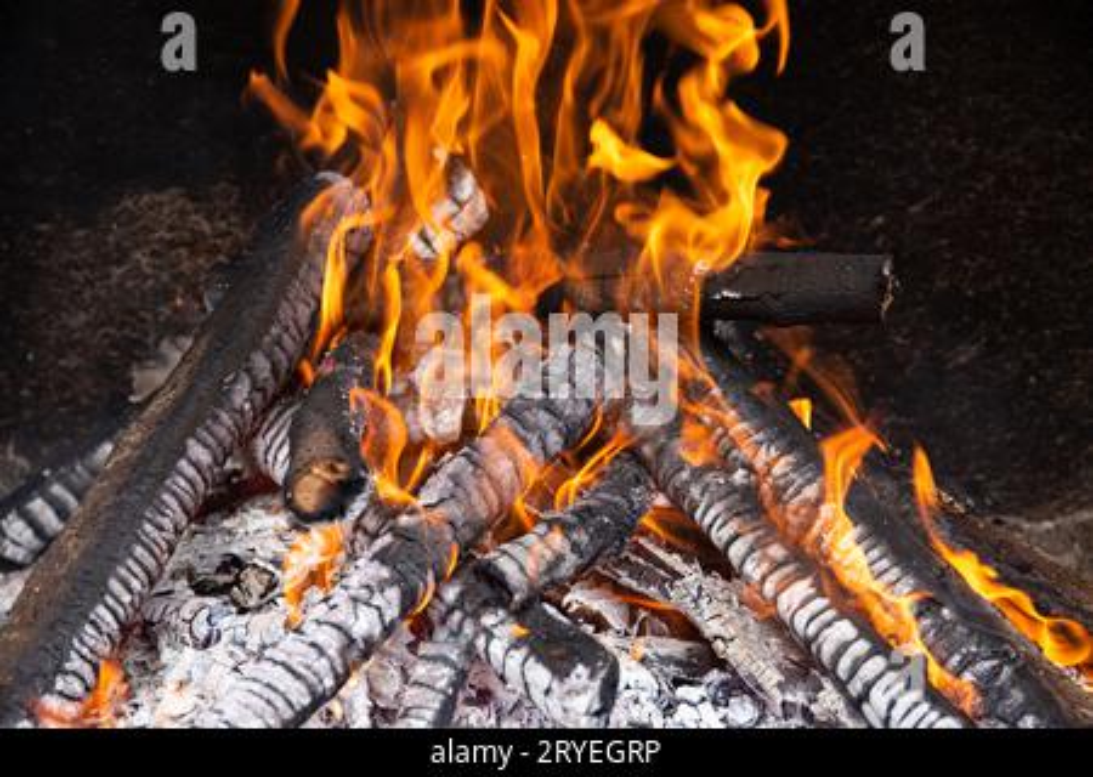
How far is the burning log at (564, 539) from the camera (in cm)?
218.4
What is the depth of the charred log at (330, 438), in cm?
222.3
